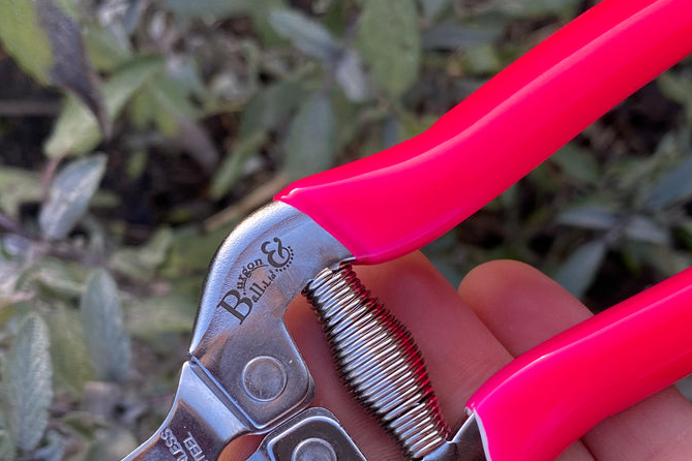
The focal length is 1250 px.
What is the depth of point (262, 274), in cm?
16.6
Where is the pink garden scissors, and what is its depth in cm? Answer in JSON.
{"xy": [413, 218], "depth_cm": 16.7}
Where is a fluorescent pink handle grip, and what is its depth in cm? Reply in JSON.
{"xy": [561, 88], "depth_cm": 16.2}
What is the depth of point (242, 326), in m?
0.168
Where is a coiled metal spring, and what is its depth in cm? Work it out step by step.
Location: (378, 360)
Edges: (324, 272), (431, 449)
Apparent size = √((431 − 324)² + (449 − 272)²) = 207 px
Real size ≈ 2.8 cm
Depth = focal length × real size ÷ apparent size = 1250 × 2.8 ÷ 207 = 16.9 cm
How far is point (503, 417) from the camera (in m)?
0.168
